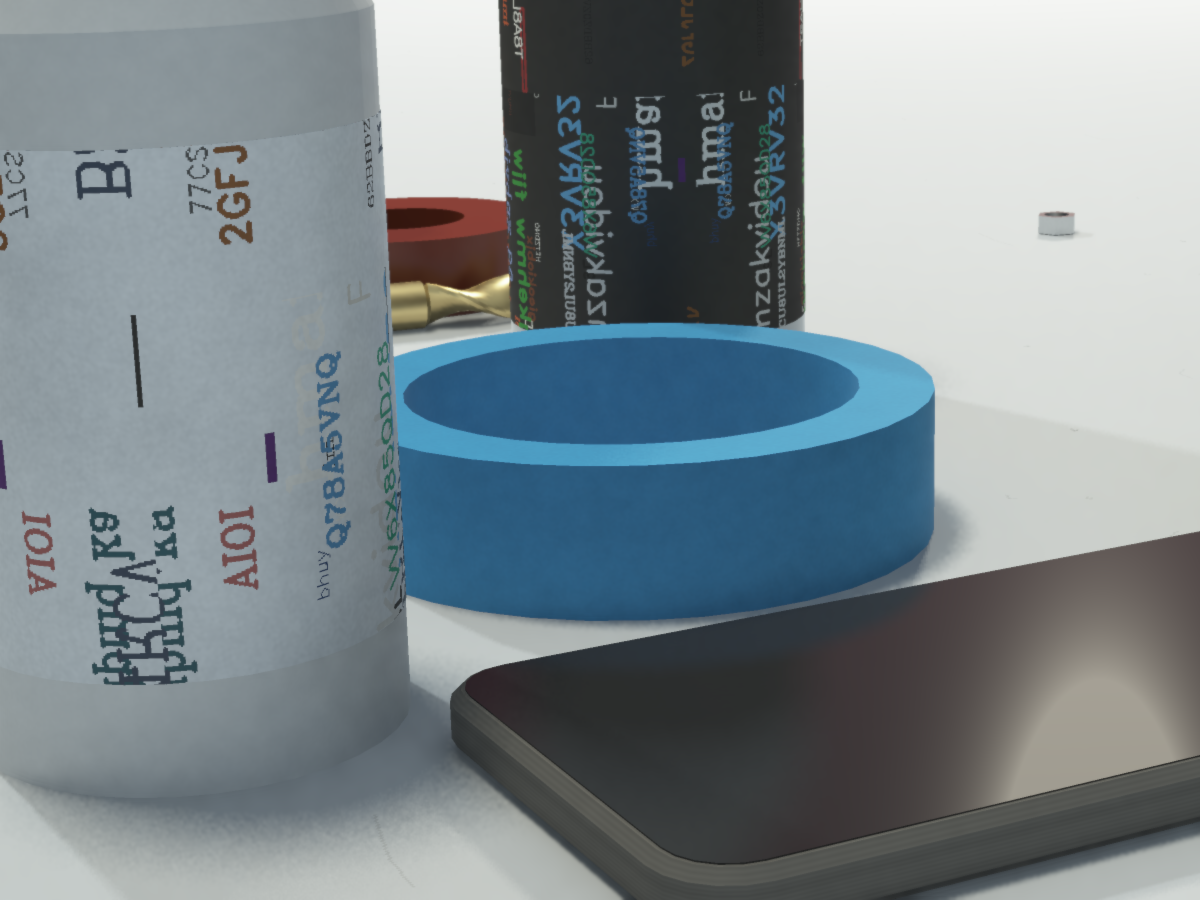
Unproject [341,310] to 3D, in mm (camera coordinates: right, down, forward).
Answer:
(-32, -17, 298)

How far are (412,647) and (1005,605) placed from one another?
0.086m

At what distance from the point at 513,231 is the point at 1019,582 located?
0.176m

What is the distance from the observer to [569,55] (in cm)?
46.5

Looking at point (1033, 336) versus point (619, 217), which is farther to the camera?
point (1033, 336)

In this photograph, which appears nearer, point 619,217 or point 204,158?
point 204,158

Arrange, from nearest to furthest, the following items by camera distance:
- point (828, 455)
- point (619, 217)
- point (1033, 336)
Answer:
point (828, 455), point (619, 217), point (1033, 336)

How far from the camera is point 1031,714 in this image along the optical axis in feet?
0.972

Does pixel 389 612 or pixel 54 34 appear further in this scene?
pixel 389 612

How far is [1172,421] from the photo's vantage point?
464 millimetres

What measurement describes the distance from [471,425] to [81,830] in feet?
0.501

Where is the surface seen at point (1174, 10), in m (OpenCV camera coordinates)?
(0.315, -0.241, 1.323)

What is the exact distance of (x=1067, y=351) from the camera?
525mm

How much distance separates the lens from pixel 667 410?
442 millimetres

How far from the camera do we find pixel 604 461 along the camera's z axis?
35.6 cm

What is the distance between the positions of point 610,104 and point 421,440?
117 mm

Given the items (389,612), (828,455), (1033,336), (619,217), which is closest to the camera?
(389,612)

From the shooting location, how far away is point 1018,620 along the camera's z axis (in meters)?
0.330

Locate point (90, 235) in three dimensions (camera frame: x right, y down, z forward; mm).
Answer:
(-60, -25, 282)

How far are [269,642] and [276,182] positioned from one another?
5.7 cm

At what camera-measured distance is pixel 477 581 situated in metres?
0.365

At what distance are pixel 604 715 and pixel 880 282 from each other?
0.322 metres

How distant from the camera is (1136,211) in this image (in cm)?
69.6
